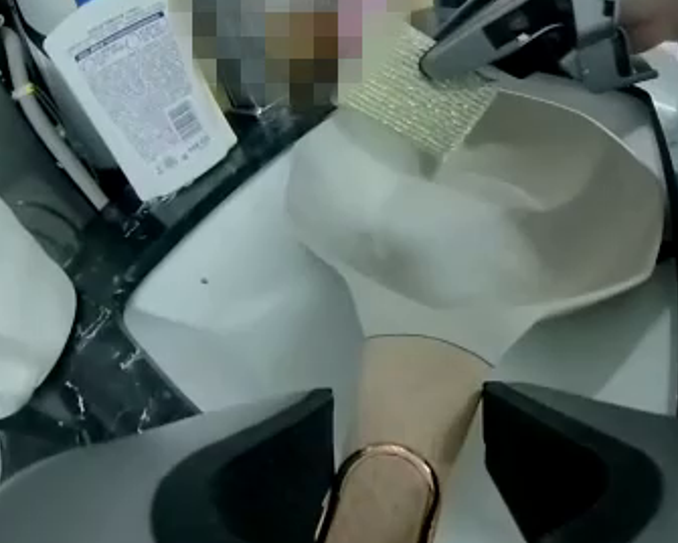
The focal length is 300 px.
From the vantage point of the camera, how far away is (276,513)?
0.06m

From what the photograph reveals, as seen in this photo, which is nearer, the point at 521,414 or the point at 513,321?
the point at 521,414

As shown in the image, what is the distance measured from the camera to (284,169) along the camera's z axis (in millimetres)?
256

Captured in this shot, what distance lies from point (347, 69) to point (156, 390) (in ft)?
0.84

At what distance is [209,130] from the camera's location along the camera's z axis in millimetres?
221

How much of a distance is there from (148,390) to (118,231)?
138 mm

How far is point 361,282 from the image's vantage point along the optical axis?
0.16 meters

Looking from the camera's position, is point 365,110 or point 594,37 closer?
point 594,37

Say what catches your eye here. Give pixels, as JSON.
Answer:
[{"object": "pan handle", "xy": [387, 541]}]

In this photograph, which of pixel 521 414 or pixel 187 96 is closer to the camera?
pixel 521 414

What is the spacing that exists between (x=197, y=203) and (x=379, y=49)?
0.18m

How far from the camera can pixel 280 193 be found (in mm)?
255

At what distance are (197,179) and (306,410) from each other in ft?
0.73

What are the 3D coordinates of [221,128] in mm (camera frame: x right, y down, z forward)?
(-98, -112, 233)

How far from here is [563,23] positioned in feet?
0.41

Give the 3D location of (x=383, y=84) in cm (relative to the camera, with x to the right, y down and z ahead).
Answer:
(3.2, -15.3, 22.3)

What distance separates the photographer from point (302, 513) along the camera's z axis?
0.240 ft

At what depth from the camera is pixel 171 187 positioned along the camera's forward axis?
0.23m
